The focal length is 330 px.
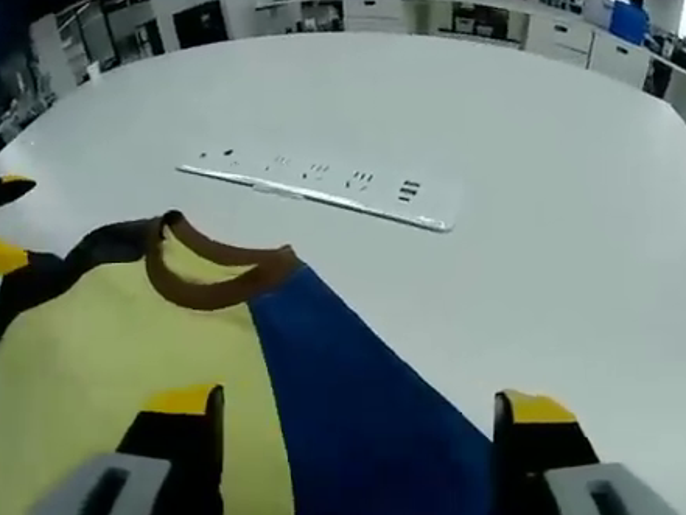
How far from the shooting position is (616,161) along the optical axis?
0.276 metres

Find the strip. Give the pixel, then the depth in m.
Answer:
(322,185), 0.280 m

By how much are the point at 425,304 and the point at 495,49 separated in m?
0.667

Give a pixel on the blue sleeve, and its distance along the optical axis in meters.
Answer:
(369,416), 0.152 meters

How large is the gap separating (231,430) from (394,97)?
1.342 ft

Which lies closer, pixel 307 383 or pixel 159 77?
pixel 307 383

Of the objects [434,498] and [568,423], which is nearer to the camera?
[568,423]

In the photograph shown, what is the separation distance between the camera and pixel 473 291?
0.197 meters

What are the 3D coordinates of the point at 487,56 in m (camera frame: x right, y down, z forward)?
(0.287, -0.398, 0.517)

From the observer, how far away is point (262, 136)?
354 millimetres

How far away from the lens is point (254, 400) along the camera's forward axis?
162mm

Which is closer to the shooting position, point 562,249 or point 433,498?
point 433,498

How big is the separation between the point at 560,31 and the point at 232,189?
198.4 centimetres

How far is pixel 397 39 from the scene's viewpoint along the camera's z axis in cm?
61.3

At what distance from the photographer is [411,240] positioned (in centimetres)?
23.0

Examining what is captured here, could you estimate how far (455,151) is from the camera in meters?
0.298

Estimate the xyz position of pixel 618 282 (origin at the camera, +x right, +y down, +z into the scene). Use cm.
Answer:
(20.6, 2.2, 18.2)

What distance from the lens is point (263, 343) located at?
0.603 feet

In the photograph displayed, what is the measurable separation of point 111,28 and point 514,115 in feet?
22.488
